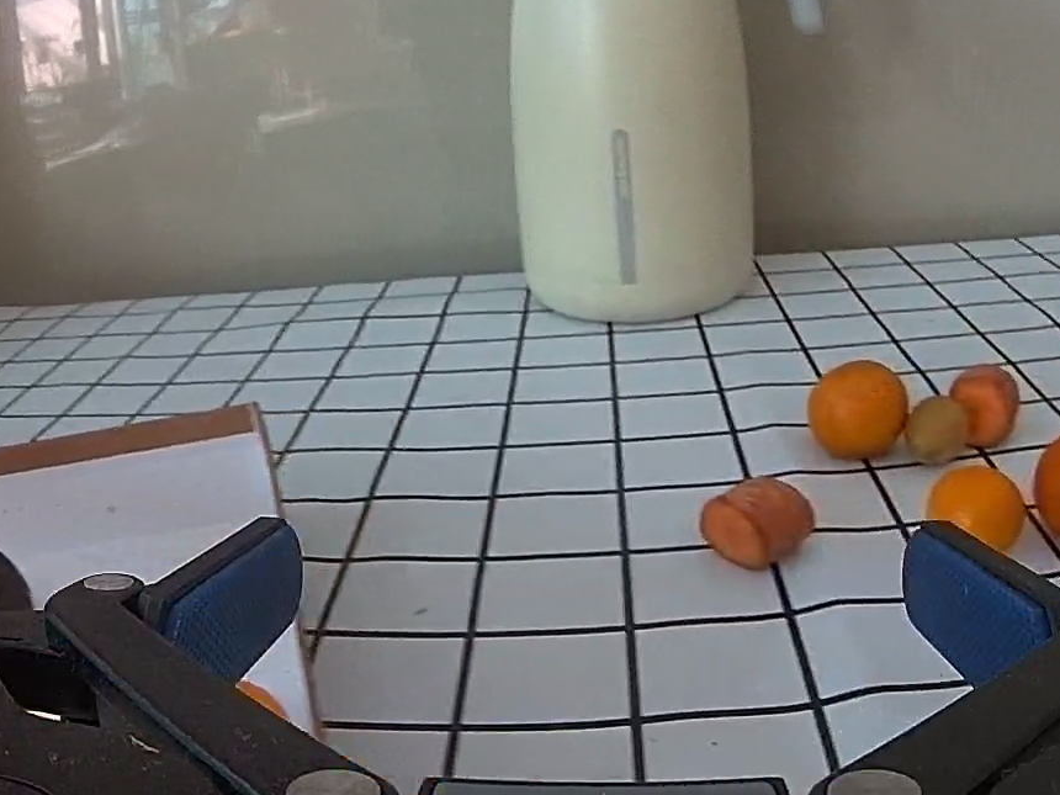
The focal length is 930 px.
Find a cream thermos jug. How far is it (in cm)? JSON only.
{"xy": [629, 90], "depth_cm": 44.7}
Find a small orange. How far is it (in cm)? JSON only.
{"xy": [854, 408], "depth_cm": 32.5}
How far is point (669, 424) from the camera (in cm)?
37.5
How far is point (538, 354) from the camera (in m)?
0.454
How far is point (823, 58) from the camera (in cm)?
57.7
